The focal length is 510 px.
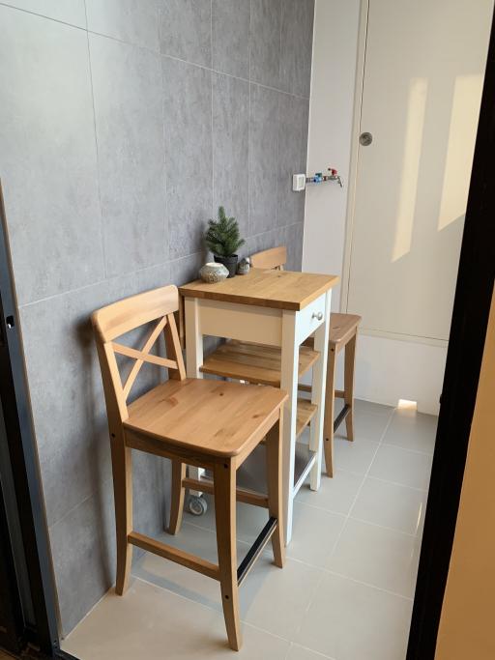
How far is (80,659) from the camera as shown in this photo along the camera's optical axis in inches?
55.8

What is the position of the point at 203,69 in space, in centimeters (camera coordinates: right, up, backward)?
(-15, 90, -176)

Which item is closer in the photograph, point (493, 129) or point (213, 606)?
point (493, 129)

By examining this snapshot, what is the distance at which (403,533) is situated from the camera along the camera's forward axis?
1.92 m

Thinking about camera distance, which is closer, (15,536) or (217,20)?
(15,536)

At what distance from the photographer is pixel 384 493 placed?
7.07 feet

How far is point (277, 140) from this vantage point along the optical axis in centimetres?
241

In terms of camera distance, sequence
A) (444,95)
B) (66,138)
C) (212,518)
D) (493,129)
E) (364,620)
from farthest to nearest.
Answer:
(444,95), (212,518), (364,620), (66,138), (493,129)

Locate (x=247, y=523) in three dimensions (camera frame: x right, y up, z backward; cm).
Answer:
(0, -74, -195)

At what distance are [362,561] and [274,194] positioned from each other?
1633 mm

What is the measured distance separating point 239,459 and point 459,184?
1.85 metres

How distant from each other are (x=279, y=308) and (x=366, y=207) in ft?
4.37

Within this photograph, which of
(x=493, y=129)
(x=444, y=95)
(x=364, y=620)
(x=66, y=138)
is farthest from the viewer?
(x=444, y=95)

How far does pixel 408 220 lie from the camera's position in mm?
2607

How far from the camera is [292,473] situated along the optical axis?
5.97ft

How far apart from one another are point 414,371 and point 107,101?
6.86ft

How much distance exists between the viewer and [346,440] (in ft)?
8.39

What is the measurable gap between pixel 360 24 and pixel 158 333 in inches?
75.6

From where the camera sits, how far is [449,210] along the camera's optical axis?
8.22ft

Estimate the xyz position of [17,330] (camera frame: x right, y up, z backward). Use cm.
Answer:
(-53, 0, -118)

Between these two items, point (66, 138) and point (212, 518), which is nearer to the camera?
point (66, 138)

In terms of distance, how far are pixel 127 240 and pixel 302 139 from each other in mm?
1525

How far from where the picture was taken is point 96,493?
5.05 ft
